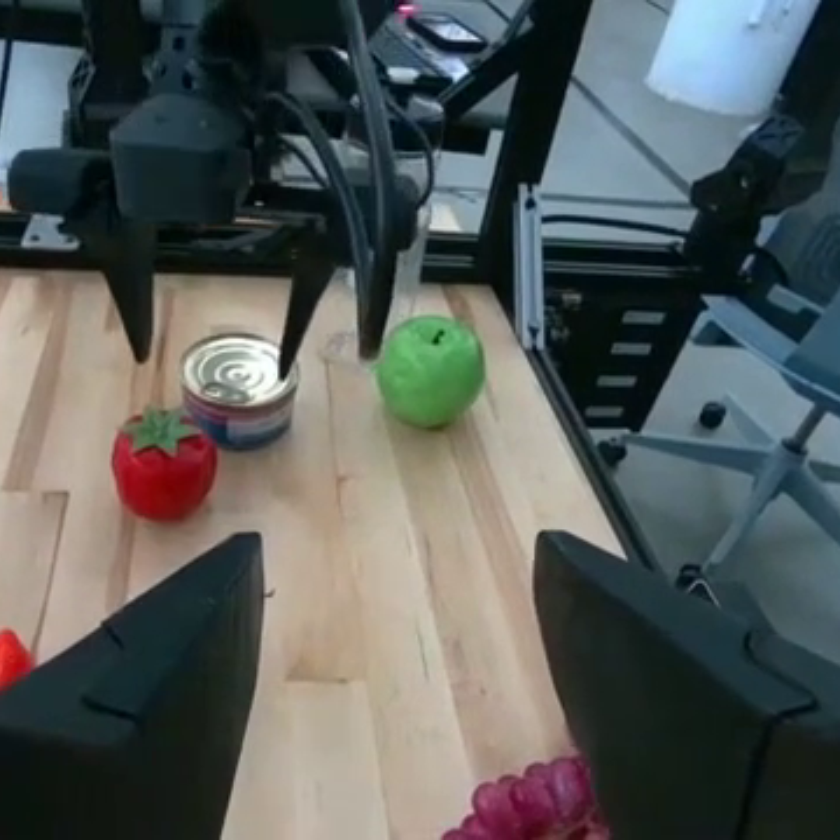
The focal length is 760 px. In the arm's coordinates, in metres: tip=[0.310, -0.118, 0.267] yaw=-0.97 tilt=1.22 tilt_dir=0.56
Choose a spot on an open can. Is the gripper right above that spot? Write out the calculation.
Open can: pixel (236, 390)
Going straight down, the gripper lands: below the image
Gap right in the image ~ -0.053 m
Gap up in the image ~ 0.344 m
Image right, in the arm's axes = (cos(yaw), sin(yaw)) = (cos(-0.97), sin(-0.97)) = (0.565, -0.825)
Image up, in the arm's axes = (-sin(yaw), cos(yaw)) = (0.825, 0.565)
Move = gap right * image right + gap up * image up = -0.053 * (0.565, -0.825) + 0.344 * (0.825, 0.565) = (0.254, 0.238) m
Target = tip + move = (0.310, -0.118) + (0.254, 0.238) = (0.564, 0.120) m
Length of the move = sqrt(0.254**2 + 0.238**2) = 0.348 m
Lined up (within 0.02 m)? 0.348 >= 0.02, so no
